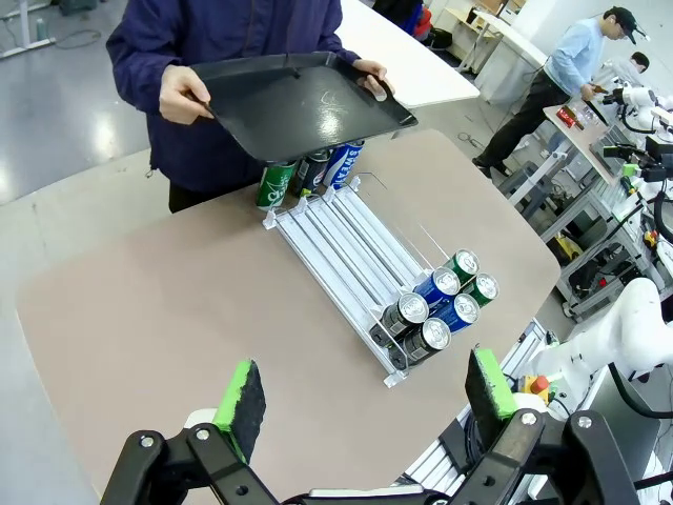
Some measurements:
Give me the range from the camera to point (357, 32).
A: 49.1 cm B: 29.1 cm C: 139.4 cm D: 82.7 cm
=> C
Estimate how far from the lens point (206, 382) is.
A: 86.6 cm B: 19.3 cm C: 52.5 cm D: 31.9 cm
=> C
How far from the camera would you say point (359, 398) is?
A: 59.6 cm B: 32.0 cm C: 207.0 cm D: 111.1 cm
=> A
